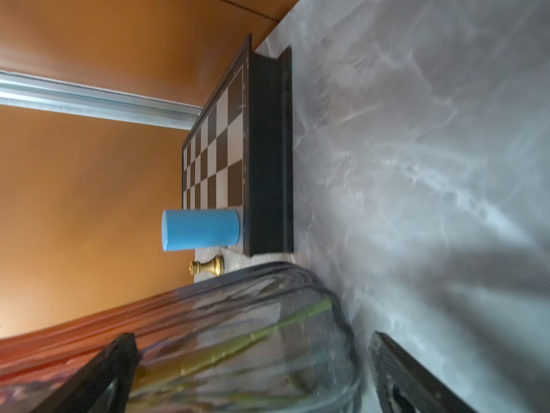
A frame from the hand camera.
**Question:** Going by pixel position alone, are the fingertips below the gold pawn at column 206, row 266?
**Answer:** Yes.

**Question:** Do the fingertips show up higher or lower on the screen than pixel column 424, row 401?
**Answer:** The fingertips are higher in the frame.

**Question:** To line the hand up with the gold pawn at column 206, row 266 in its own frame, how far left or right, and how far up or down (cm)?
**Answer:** It's 6.9 cm to the left and 13.5 cm down in the gripper's frame.

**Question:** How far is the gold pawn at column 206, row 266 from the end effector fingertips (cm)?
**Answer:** 26.1 cm from the fingertips.

